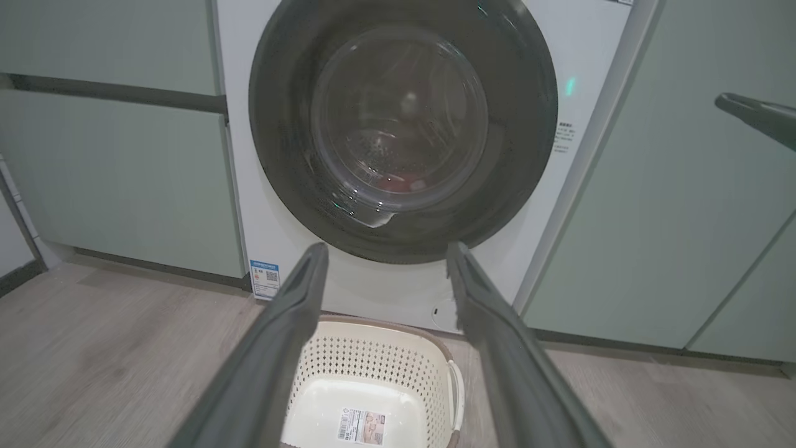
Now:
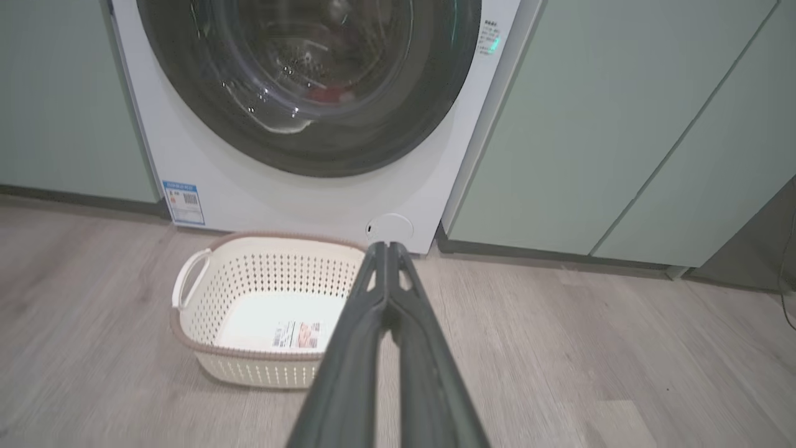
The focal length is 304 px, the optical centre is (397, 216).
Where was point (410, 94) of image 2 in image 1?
[484, 189]
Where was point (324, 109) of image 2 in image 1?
[401, 199]
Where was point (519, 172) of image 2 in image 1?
[599, 259]
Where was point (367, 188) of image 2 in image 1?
[436, 272]
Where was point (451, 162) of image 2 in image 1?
[524, 249]
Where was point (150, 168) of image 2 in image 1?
[241, 248]
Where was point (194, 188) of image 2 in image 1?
[276, 267]
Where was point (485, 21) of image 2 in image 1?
[560, 123]
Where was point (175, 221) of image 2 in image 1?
[255, 295]
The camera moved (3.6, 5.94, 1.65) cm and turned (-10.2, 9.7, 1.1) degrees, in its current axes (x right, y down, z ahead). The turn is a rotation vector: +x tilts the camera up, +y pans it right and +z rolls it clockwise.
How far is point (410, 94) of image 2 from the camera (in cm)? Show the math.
In image 1: (484, 189)
Lens distortion: small
Corrected for the turn = (484, 189) rotated by (10.2, -9.7, -1.1) degrees = (431, 134)
Shift in y = 134 - 94 = 40 px
Pixels from centre = 134 - 216 = -82 px
Depth = (focal length × move down - pixels from centre × move ahead) / shift = (304 × 5.94 - (-82) × 1.65) / 40 = (1805.76 - (-135.3)) / 40 = 1941.06 / 40 = 48.5 cm
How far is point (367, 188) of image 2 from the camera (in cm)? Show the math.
In image 1: (436, 272)
Lens distortion: small
Corrected for the turn = (436, 272) rotated by (10.2, -9.7, -1.1) degrees = (384, 217)
Shift in y = 217 - 188 = 29 px
Pixels from centre = 217 - 216 = 1 px
Depth = (focal length × move down - pixels from centre × move ahead) / shift = (304 × 5.94 - 1 × 1.65) / 29 = (1805.76 - 1.65) / 29 = 1804.11 / 29 = 62.2 cm
